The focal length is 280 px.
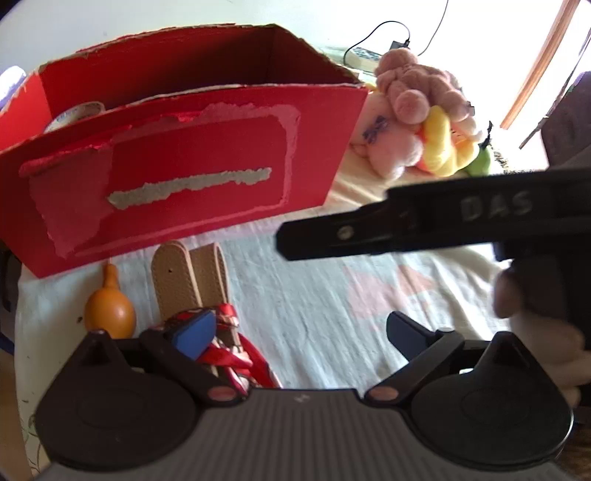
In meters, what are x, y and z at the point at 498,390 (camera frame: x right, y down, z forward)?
(0.051, 0.038, 0.052)

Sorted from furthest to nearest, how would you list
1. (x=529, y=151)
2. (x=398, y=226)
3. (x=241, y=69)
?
(x=529, y=151)
(x=241, y=69)
(x=398, y=226)

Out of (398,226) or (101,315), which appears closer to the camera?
(398,226)

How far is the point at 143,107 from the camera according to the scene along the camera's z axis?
110mm

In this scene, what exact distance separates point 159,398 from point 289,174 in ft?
0.603

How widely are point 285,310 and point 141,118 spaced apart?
161 mm

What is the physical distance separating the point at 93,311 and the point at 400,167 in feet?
1.063

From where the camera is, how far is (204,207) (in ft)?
0.647

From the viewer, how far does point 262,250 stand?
0.742ft

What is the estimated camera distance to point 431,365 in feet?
0.234

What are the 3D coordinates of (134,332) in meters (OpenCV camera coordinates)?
(-0.123, 0.062, 0.163)

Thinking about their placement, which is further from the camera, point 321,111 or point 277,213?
point 277,213

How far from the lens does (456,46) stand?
0.680 meters

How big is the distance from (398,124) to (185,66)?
0.840 ft

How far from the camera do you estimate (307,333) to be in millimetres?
195

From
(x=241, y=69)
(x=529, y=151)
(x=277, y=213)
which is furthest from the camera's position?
(x=529, y=151)

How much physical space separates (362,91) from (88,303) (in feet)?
0.775

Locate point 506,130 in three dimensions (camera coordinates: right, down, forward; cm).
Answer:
(112.6, -64.9, 112.4)

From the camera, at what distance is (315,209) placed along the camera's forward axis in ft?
0.865

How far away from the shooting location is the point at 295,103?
155 millimetres

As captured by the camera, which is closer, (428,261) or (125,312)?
(125,312)

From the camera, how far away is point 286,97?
0.148 metres

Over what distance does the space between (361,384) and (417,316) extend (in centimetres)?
8.3
